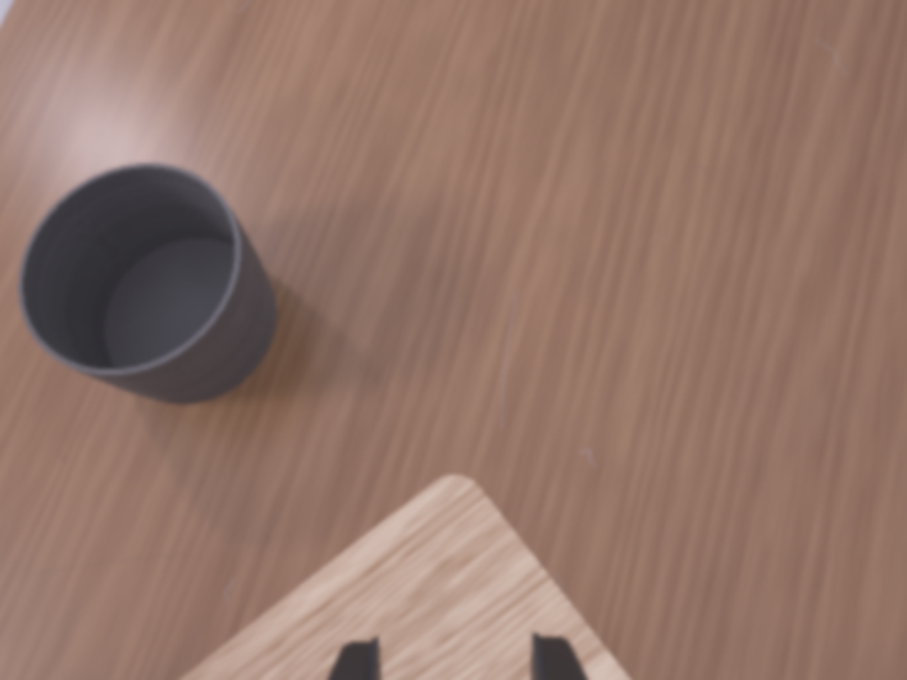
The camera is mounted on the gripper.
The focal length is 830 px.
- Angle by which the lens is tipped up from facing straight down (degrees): 21°
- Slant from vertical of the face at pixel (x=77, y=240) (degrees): 4°
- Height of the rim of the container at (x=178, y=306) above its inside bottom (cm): 3.9 centimeters
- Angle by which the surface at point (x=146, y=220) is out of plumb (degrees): 6°
